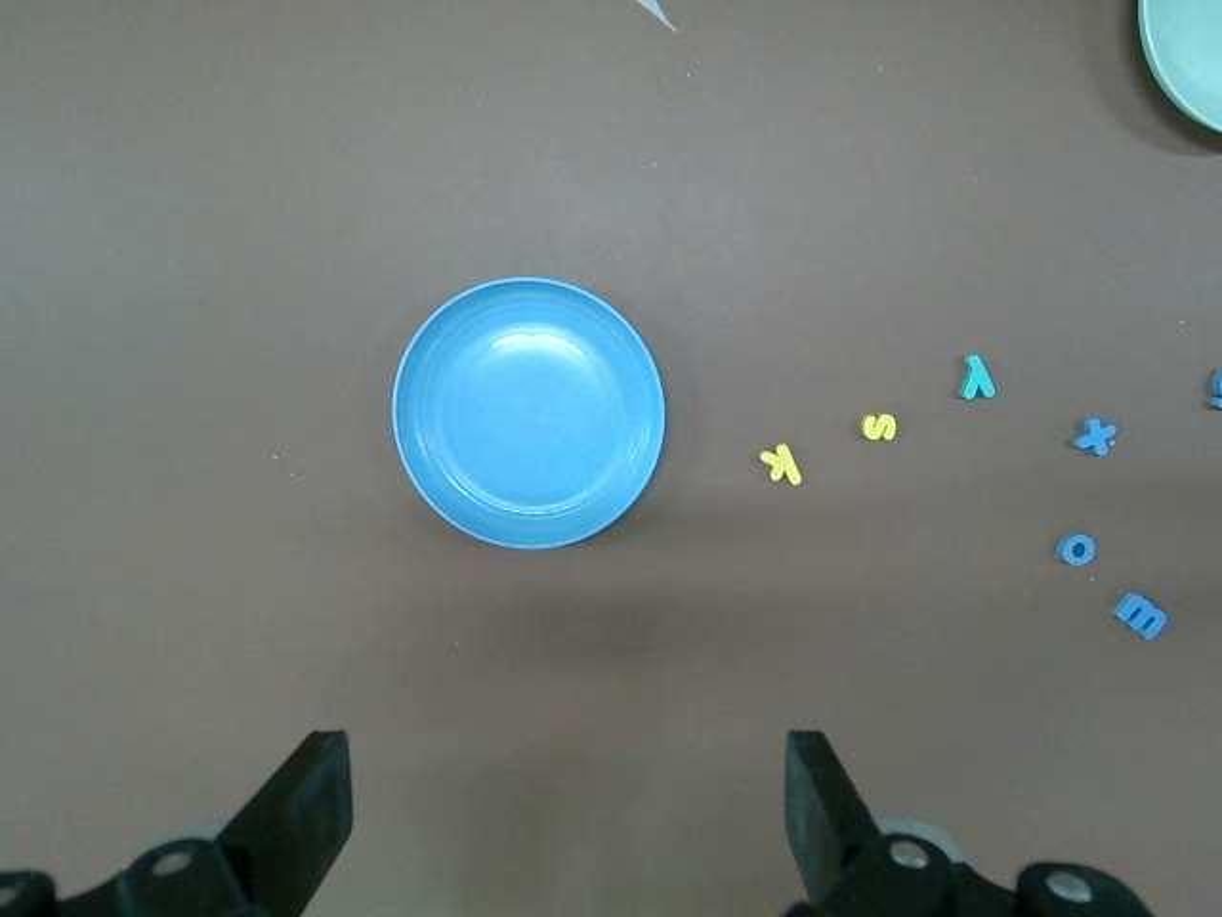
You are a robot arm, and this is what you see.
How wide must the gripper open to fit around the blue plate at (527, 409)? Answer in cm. Around 19.6 cm across.
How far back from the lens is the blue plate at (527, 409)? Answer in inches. The blue plate at (527, 409) sits about 21.8 in away.
